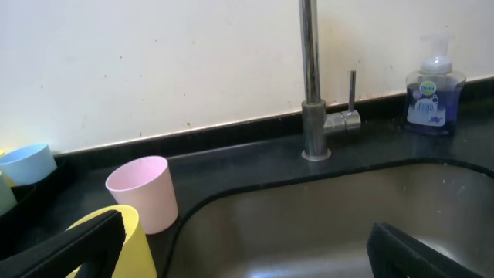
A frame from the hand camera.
How far is the faucet at pixel (310, 78) from the end of the gripper fingers?
A) 0.461 m
B) 0.663 m
C) 0.320 m
C
